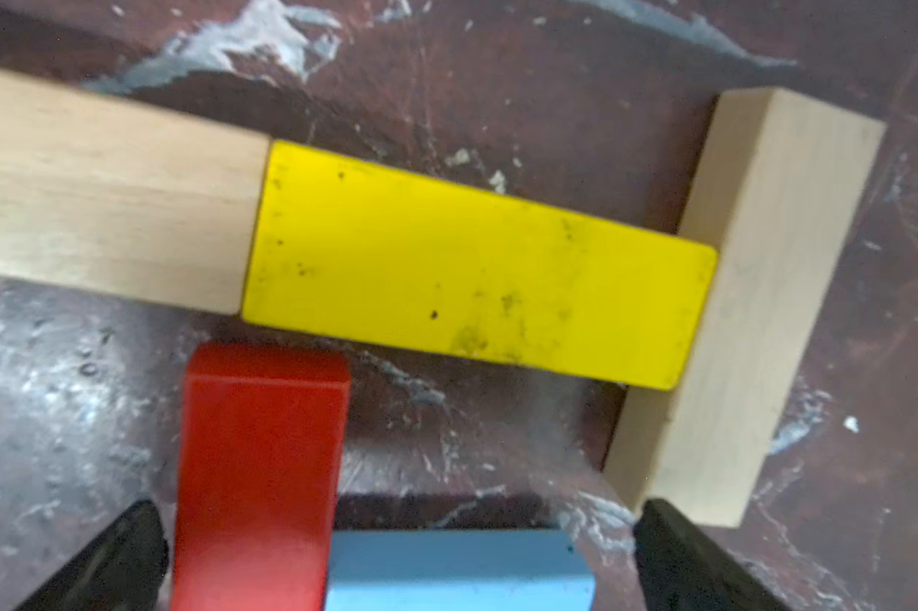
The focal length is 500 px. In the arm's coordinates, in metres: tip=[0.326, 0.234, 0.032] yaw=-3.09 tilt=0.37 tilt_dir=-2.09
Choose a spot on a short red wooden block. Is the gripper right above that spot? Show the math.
Short red wooden block: at (256, 512)
Going straight down, the gripper lands at: (383, 465)
Error right in the image: about -0.027 m
Error up in the image: about 0.003 m
Image right, in the arm's axes = (cos(yaw), sin(yaw)) = (cos(-3.09), sin(-3.09)) = (-0.999, -0.052)
Image up, in the arm's axes = (-sin(yaw), cos(yaw)) = (0.052, -0.999)
Move = error right * image right + error up * image up = -0.027 * (-0.999, -0.052) + 0.003 * (0.052, -0.999) = (0.027, -0.002) m
New position = tip + move = (0.326, 0.234) + (0.027, -0.002) = (0.353, 0.232) m
Length of the move = sqrt(0.027^2 + (-0.002)^2) = 0.027 m
Lined up (within 0.02 m)? 0.027 >= 0.02, so no
